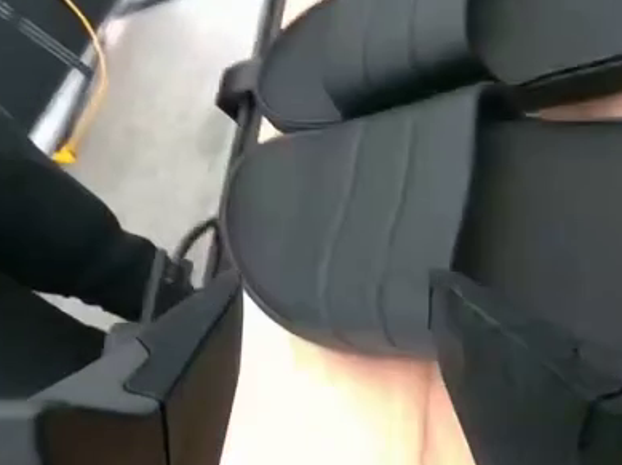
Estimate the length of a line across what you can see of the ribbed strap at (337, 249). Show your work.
Actual size ≈ 10.1 cm
Edge pixels: (323, 345), (357, 120)
Apparent size = √((357 - 323)² + (345 - 120)²) = 228 px
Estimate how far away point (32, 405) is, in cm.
3.4
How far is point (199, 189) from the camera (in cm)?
150.4
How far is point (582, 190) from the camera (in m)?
0.192
